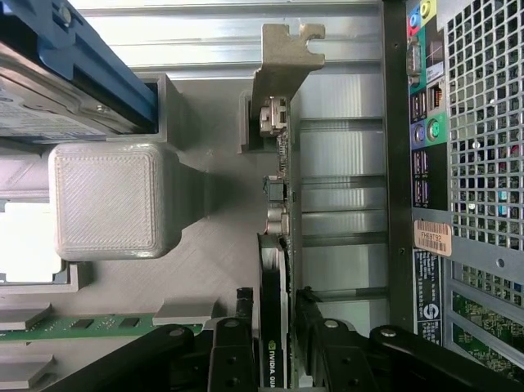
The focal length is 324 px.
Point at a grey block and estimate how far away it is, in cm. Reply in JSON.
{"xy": [102, 201], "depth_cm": 7.4}
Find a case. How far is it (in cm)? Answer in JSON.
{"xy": [482, 122], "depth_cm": 14.3}
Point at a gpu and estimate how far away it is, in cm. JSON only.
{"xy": [277, 204], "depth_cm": 14.8}
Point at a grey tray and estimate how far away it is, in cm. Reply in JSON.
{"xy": [206, 277], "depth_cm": 21.8}
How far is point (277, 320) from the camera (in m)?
0.142
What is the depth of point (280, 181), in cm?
14.6
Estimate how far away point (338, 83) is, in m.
0.222
